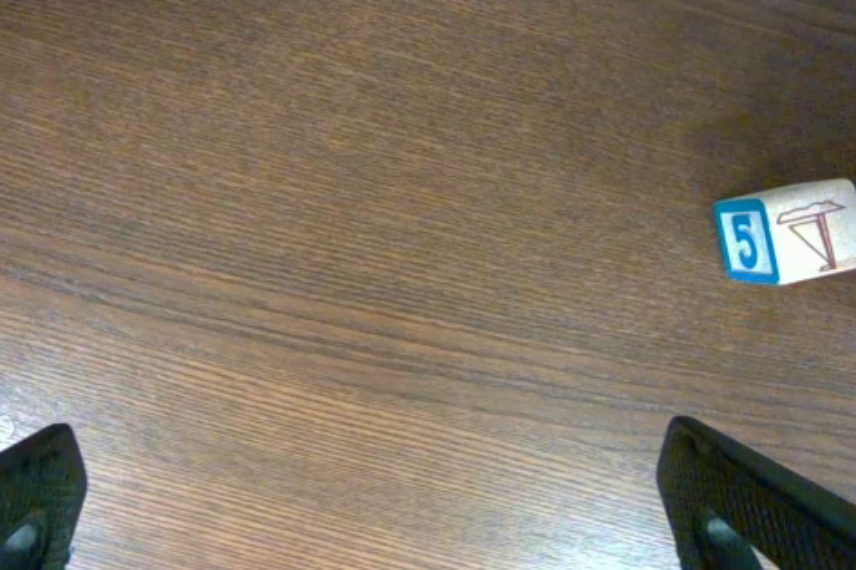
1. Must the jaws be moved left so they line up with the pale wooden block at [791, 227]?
no
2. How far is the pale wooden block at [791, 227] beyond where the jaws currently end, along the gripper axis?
0.106 m along the approach axis.
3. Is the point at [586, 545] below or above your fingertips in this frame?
In the frame, the point at [586, 545] is below the fingertips.
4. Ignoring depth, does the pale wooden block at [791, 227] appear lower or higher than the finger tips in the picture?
The pale wooden block at [791, 227] is higher in the picture.
